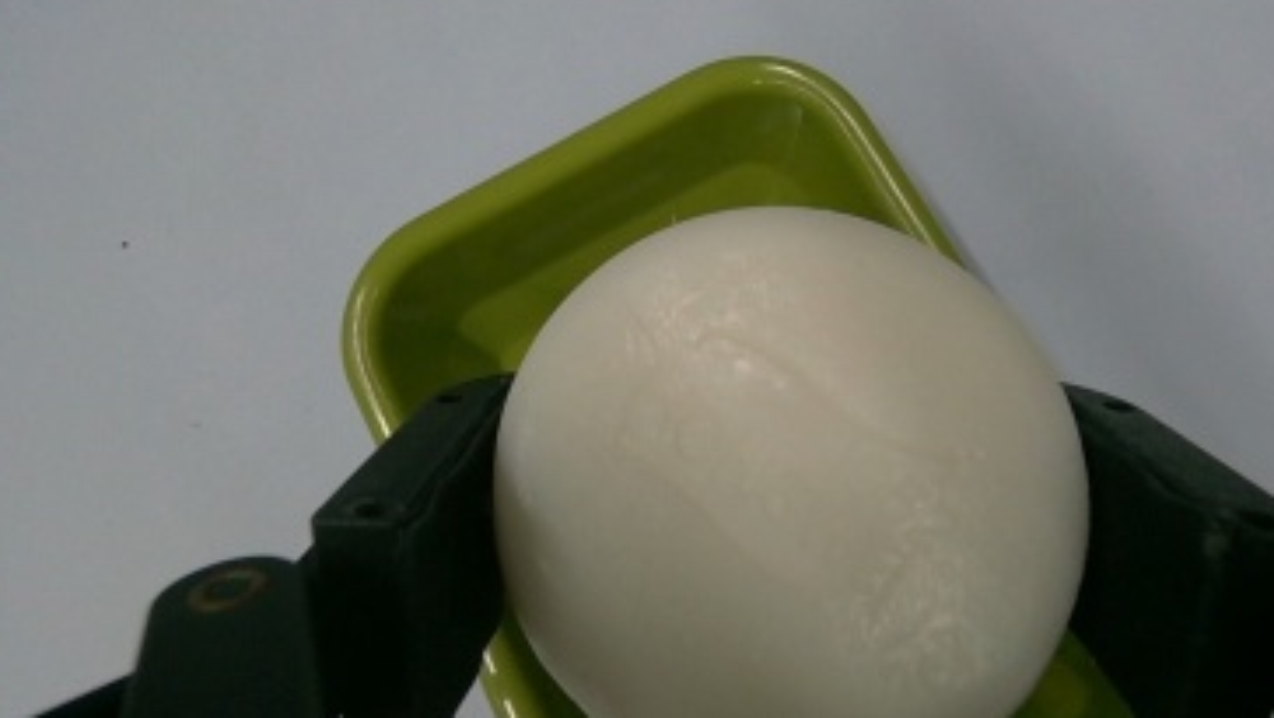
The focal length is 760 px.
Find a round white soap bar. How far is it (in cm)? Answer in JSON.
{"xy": [792, 481], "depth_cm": 6.2}
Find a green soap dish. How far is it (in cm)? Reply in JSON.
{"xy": [750, 134], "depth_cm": 13.0}
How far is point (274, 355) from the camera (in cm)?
15.9
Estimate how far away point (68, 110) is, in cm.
17.7
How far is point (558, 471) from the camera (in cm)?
7.1
